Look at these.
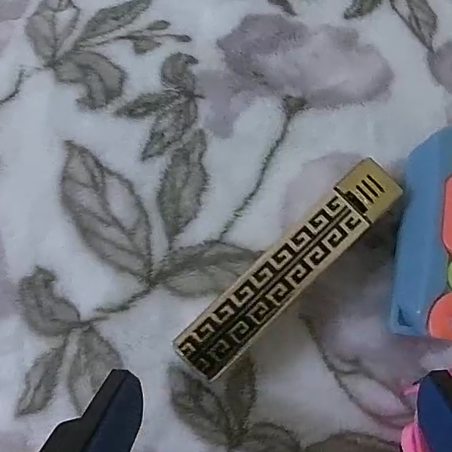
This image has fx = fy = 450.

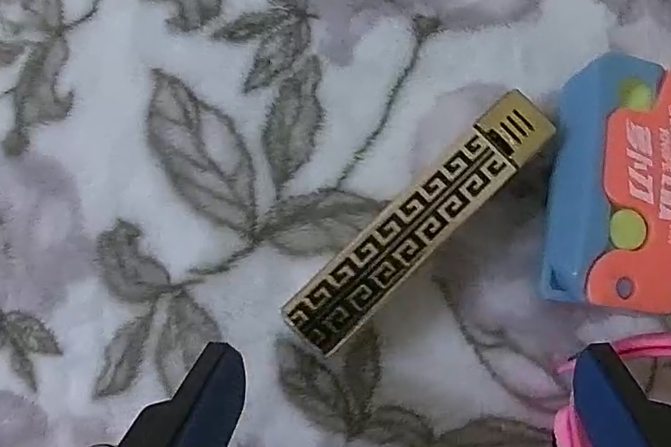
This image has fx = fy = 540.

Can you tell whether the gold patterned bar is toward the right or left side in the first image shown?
Right
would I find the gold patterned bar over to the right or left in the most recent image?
Right
